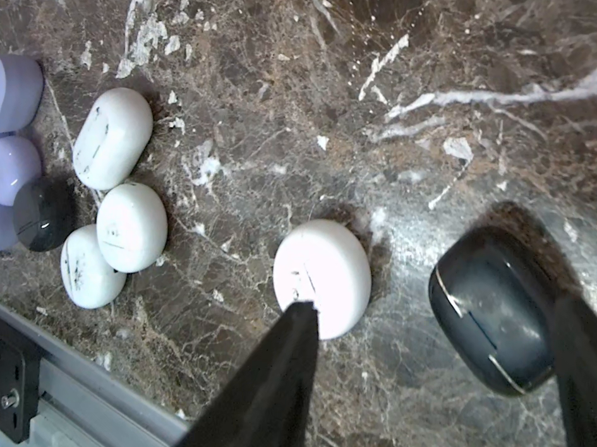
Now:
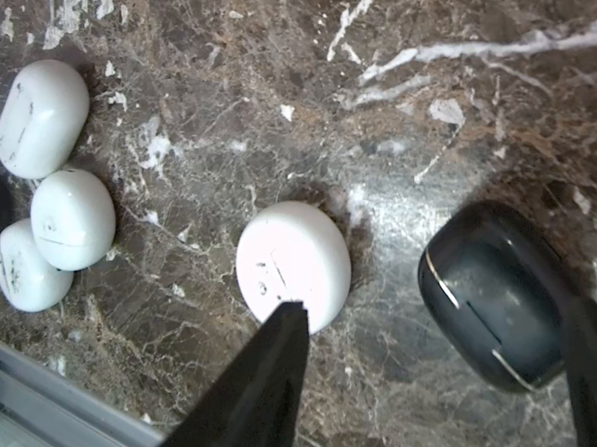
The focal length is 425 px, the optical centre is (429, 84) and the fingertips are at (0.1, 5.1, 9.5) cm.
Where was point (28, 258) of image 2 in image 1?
[91, 259]
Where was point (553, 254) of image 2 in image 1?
[545, 276]
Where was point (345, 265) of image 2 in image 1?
[366, 278]
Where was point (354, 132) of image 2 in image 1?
[379, 162]
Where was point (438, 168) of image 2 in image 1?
[449, 197]
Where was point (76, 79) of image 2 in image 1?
[144, 105]
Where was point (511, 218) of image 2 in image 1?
[509, 242]
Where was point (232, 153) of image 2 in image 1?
[273, 175]
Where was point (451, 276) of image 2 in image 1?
[456, 290]
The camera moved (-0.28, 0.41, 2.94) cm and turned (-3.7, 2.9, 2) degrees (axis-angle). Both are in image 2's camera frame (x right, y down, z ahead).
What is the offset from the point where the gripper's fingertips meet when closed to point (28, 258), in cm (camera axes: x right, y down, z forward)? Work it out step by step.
Same point in image 1: (91, 259)
Lens distortion: small
Corrected for the turn = (91, 259) rotated by (3.7, -2.9, -2) degrees = (70, 246)
Parallax in x = 70 − 28 = 42 px
Pixels from centre = 70 − 429 = -359 px
Depth = (focal length × move right − pixels from centre × move ahead) ÷ parallax = (425 × (-0.28) − (-359) × 2.94) ÷ 42 = (-119 − (-1055.46)) ÷ 42 = 936.46 ÷ 42 = 22.3 cm
Right of the camera ≈ -21.1 cm
Down from the camera ≈ 8.6 cm
Offset = (right, down, depth) − fingertips = (-21.1, 8.6, 22.3) − (0.1, 5.1, 9.5) = (-21.2, 3.5, 12.8) cm
Would closing now pinch that exact spot? no
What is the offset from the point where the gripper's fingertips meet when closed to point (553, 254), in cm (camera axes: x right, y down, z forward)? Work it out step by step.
Same point in image 1: (545, 276)
Lens distortion: small
Corrected for the turn = (545, 276) rotated by (3.7, -2.9, -2) degrees = (525, 238)
Parallax in x = 525 − 553 = -28 px
Pixels from centre = 525 − 429 = 96 px
Depth = (focal length × move right − pixels from centre × move ahead) ÷ parallax = (425 × (-0.28) − 96 × 2.94) ÷ (-28) = (-119 − 282.24) ÷ (-28) = -401.24 ÷ (-28) = 14.3 cm
Right of the camera ≈ 4.2 cm
Down from the camera ≈ 5.3 cm
Offset = (right, down, depth) − fingertips = (4.2, 5.3, 14.3) − (0.1, 5.1, 9.5) = (4.1, 0.2, 4.8) cm
Would closing now pinch that exact spot? no
